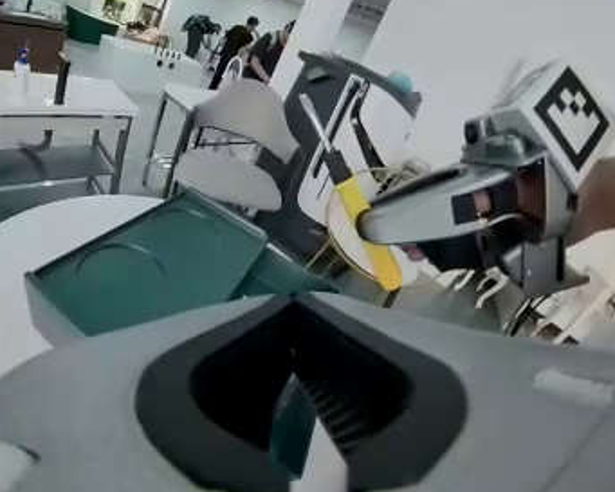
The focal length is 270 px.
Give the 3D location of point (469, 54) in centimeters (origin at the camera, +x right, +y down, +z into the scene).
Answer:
(151.5, -159.7, 182.7)

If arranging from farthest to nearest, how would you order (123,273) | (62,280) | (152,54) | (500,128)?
(152,54) > (123,273) > (62,280) > (500,128)

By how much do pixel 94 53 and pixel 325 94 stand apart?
478.4 cm

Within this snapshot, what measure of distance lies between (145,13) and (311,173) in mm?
5516

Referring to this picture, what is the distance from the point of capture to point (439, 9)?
174.4 cm

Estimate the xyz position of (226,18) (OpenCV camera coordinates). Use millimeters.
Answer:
(-1559, -4197, 3790)

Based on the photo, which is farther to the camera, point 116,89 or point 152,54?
point 152,54

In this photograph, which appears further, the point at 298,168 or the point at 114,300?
the point at 298,168

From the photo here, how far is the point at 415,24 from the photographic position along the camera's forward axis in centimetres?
189.0

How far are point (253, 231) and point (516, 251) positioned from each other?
0.300m

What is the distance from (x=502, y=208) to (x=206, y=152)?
1.183 metres

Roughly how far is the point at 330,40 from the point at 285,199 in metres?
1.410

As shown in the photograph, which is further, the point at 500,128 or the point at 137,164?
the point at 137,164

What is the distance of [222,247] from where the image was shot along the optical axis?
32.9cm

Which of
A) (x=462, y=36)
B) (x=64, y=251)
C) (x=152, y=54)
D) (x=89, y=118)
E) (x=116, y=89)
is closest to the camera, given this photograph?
(x=64, y=251)

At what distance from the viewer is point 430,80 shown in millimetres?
2064

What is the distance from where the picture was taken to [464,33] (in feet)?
5.772

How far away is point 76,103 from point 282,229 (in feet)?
4.093

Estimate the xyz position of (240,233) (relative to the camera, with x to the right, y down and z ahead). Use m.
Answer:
(-0.089, -0.015, 0.364)

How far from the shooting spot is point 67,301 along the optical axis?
184 mm

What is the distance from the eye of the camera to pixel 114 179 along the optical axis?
3.828ft

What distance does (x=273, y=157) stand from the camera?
4.778 feet

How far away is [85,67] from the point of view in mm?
2530
